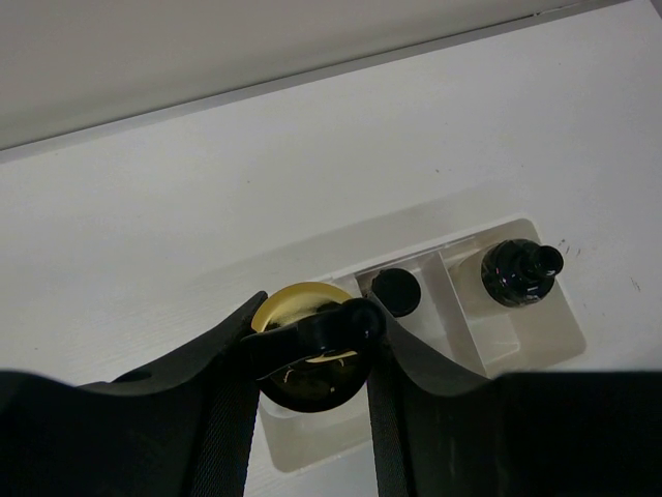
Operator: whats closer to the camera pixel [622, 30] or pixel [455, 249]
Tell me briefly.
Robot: Of pixel [622, 30] and pixel [455, 249], the shallower in depth is pixel [455, 249].
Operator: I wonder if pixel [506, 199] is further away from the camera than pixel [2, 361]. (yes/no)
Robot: yes
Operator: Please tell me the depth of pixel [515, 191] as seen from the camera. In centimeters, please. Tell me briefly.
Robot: In camera coordinates, pixel [515, 191] has a depth of 48.9 centimetres.
